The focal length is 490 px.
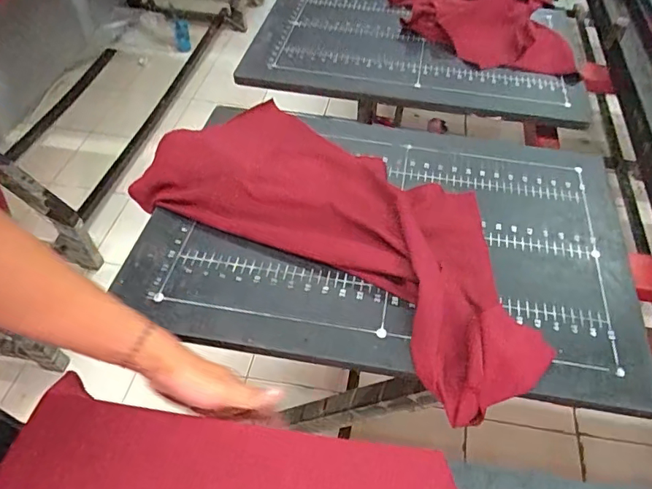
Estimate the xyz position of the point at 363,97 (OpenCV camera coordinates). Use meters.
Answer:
(0.066, -0.260, 0.867)

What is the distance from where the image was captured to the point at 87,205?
6.855 feet

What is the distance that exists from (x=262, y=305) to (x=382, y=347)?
141 mm

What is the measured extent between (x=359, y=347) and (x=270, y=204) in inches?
8.32

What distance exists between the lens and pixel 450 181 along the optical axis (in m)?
0.688

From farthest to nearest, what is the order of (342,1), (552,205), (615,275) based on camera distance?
(342,1), (552,205), (615,275)

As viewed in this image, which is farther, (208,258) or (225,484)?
(208,258)

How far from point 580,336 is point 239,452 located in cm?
37.5

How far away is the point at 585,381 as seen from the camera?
0.488 m

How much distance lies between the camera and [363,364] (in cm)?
50.4

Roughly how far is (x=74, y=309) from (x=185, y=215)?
221 millimetres

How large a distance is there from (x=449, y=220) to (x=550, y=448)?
0.322m

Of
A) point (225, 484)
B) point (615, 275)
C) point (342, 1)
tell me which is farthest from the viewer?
point (342, 1)

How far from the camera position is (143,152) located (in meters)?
2.213

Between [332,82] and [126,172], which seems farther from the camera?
[126,172]

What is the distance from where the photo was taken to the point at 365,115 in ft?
2.955

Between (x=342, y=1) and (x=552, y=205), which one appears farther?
(x=342, y=1)

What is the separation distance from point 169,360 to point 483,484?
30.9cm

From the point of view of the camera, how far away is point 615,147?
6.562 ft

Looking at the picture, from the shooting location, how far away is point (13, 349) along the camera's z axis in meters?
1.430

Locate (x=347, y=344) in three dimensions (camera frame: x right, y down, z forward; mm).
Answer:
(23, 106, 517)

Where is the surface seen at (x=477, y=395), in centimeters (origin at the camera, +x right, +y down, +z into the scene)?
(14.4, 14.3, 45.7)

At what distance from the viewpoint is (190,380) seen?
47.1cm
